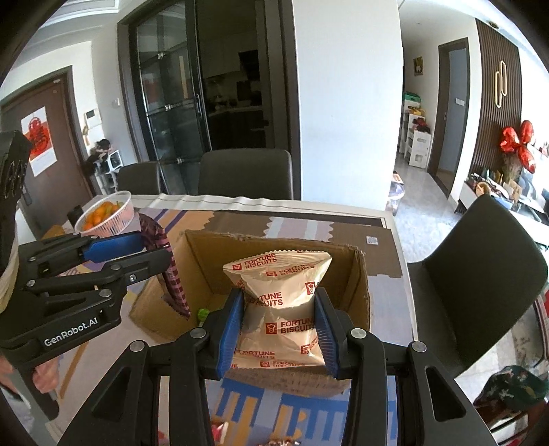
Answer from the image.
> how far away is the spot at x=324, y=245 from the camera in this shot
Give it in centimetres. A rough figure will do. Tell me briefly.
Somewhere near 24 cm.
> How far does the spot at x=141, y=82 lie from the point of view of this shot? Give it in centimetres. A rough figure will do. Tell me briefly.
The spot at x=141, y=82 sits about 120 cm away.
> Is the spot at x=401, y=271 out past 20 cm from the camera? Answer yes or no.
yes
